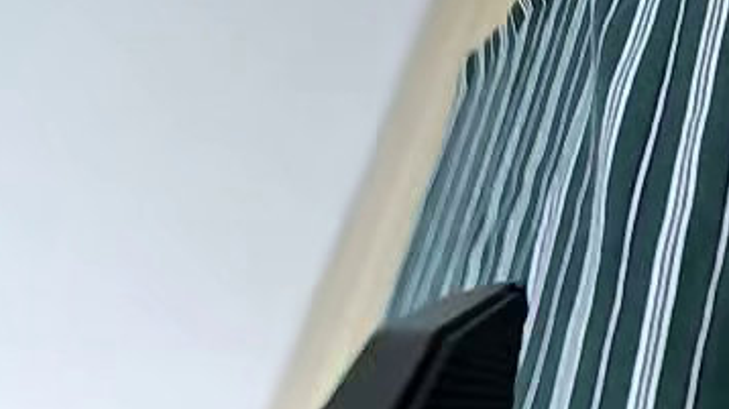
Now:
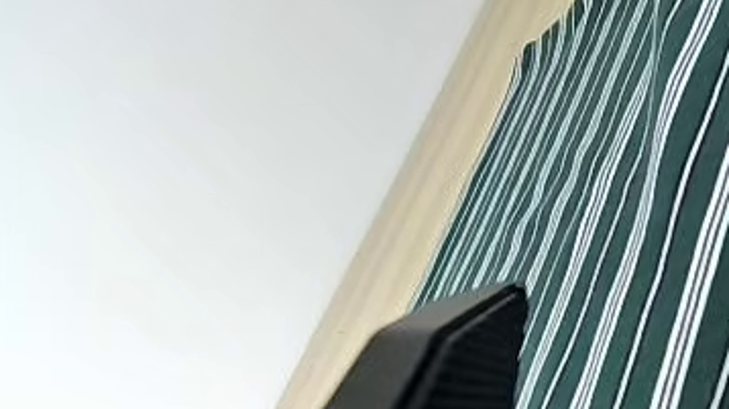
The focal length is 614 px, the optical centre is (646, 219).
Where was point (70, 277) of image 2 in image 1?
[32, 404]
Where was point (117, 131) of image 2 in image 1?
[68, 237]
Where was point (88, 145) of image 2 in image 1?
[38, 257]
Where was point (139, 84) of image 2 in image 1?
[88, 183]
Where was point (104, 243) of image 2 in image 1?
[66, 361]
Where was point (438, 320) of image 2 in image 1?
on the gripper
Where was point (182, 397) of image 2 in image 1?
out of view
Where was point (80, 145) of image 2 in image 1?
[29, 258]
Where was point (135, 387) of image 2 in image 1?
out of view
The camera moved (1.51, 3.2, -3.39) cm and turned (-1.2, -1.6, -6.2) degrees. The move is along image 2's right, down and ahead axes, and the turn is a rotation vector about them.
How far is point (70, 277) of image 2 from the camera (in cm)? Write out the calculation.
In image 1: (32, 404)
Lens distortion: small
Without the rotation = (32, 404) rotated by (1.2, 1.6, 6.2) degrees = (53, 321)
Disparity in y = 321 - 277 = 44 px
Pixels from centre = 321 - 219 = 102 px
Depth = (focal length * move down - pixels from centre * move ahead) / disparity = (614 * 3.2 - 102 * (-3.39)) / 44 = (1964.8 - (-345.78)) / 44 = 2310.58 / 44 = 52.5 cm
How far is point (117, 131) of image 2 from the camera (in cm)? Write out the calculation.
In image 1: (68, 237)
Lens distortion: small
Without the rotation = (68, 237) rotated by (1.2, 1.6, 6.2) degrees = (101, 164)
Disparity in y = 164 - 131 = 33 px
Pixels from centre = 164 - 219 = -55 px
Depth = (focal length * move down - pixels from centre * move ahead) / disparity = (614 * 3.2 - (-55) * (-3.39)) / 33 = (1964.8 - 186.45) / 33 = 1778.35 / 33 = 53.9 cm
